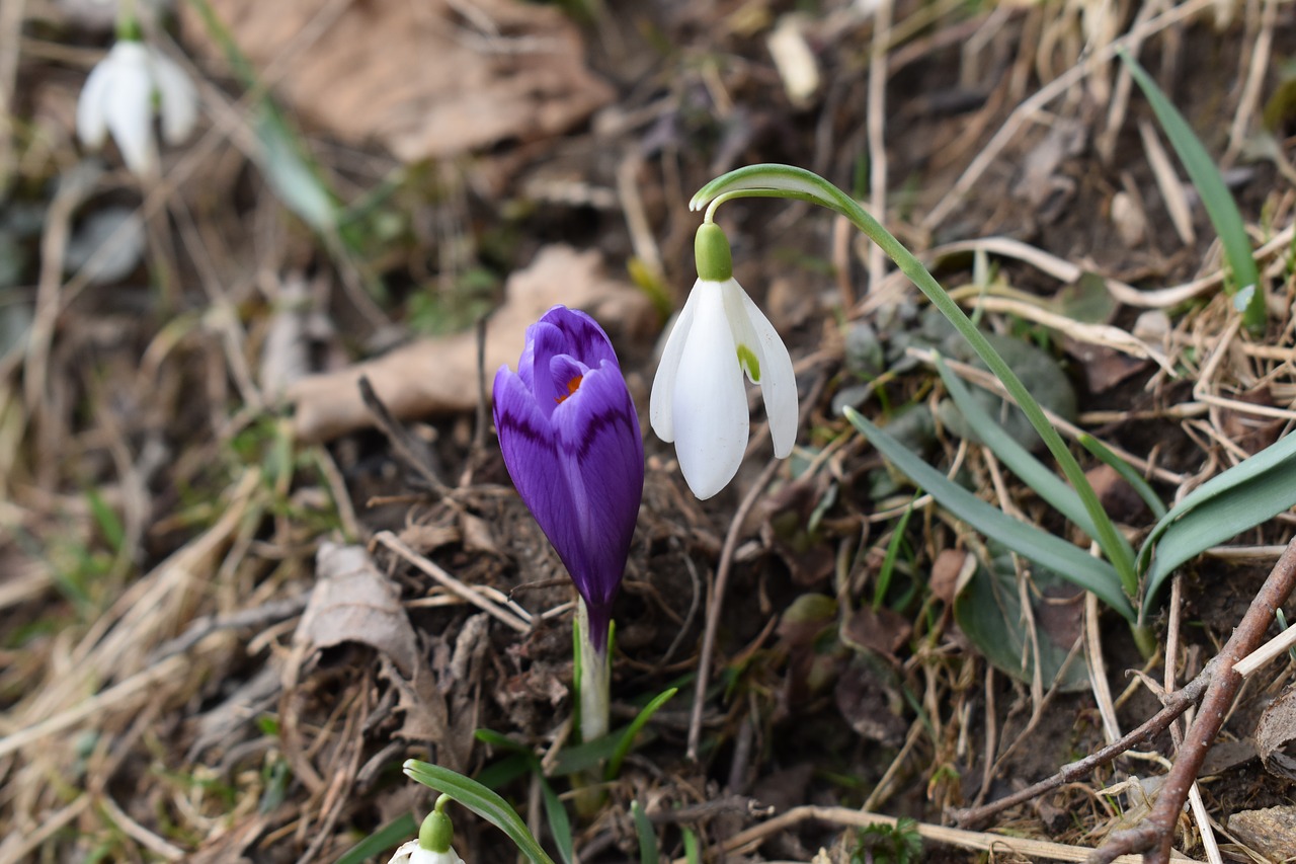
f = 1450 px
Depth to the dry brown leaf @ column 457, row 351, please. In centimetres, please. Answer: 29
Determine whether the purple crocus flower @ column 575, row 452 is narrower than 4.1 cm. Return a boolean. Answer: True
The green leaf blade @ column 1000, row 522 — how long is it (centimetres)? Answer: 5
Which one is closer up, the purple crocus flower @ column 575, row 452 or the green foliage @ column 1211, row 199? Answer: purple crocus flower
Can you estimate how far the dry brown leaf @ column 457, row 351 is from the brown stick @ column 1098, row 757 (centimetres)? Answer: 16
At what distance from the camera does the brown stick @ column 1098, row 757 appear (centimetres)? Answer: 18
